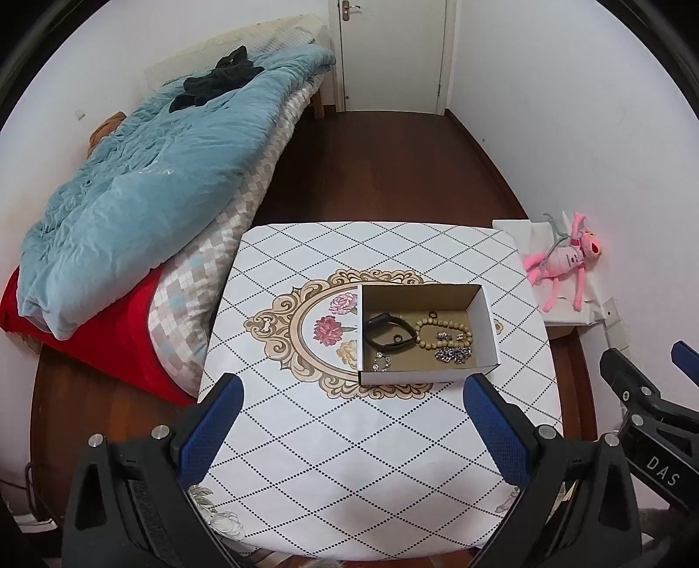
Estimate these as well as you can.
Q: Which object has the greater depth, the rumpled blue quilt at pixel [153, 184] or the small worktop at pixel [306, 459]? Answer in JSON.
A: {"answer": "rumpled blue quilt"}
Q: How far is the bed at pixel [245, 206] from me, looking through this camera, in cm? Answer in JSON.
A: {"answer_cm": 58.6}
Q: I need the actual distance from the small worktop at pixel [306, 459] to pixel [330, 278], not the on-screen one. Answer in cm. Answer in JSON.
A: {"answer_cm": 28.8}
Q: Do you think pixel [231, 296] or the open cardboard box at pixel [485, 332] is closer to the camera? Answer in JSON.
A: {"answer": "open cardboard box at pixel [485, 332]"}
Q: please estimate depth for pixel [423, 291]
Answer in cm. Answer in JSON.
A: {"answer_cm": 36.9}
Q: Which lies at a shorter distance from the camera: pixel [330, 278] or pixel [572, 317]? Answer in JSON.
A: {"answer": "pixel [330, 278]"}
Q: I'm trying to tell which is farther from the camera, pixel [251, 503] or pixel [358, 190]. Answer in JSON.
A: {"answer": "pixel [358, 190]"}
